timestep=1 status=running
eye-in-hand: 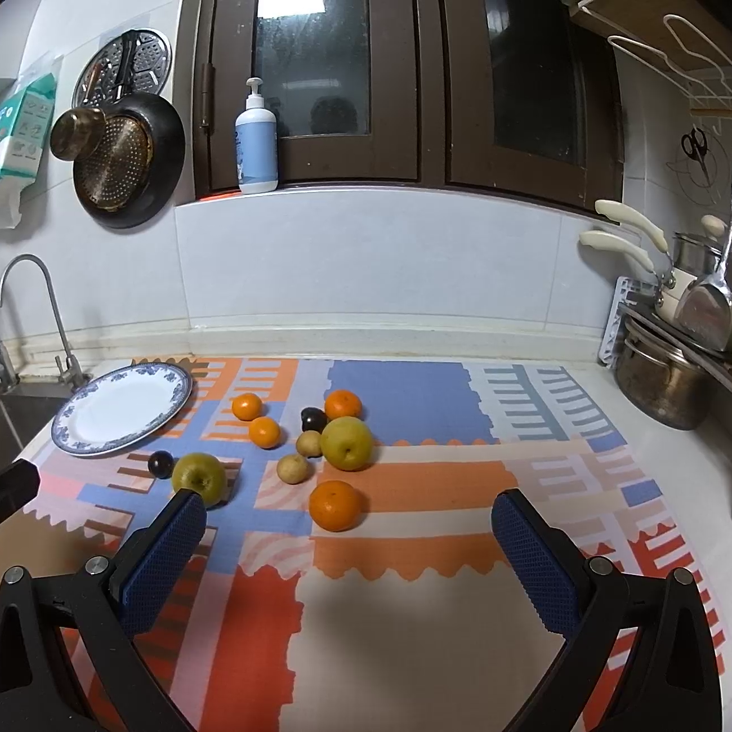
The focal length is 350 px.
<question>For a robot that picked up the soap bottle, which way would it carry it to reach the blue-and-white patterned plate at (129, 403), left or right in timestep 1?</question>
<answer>left</answer>
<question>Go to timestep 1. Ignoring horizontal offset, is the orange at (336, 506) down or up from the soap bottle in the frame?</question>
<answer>down</answer>
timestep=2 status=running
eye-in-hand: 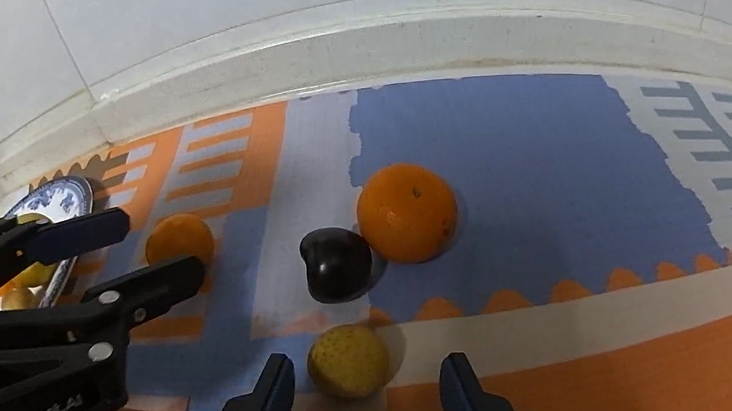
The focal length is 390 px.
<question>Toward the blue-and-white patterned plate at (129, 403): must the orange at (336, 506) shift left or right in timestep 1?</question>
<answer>left</answer>
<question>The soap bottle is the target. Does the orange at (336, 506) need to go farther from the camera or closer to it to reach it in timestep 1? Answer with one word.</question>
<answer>farther</answer>
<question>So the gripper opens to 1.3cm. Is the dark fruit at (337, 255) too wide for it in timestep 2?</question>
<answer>yes</answer>
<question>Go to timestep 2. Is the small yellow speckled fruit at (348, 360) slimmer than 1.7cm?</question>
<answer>no</answer>
